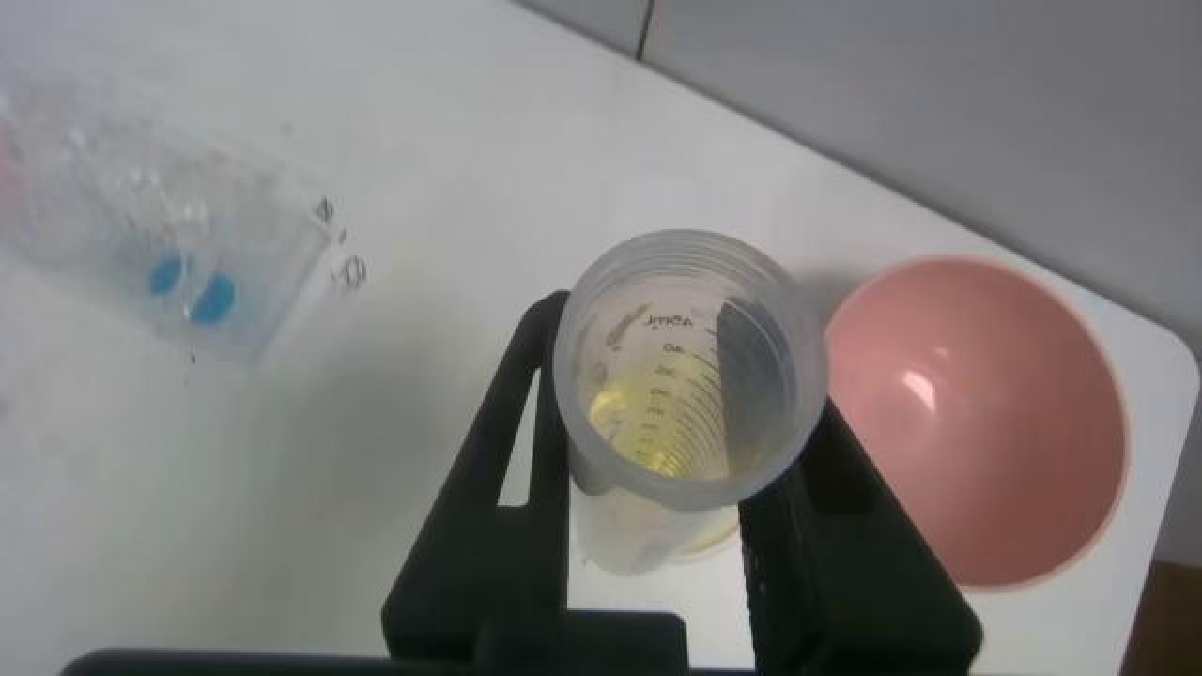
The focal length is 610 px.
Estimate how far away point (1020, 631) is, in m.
0.323
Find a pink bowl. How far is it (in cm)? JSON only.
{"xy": [973, 387], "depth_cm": 32.1}
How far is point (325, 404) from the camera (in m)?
0.315
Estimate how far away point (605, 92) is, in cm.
35.8
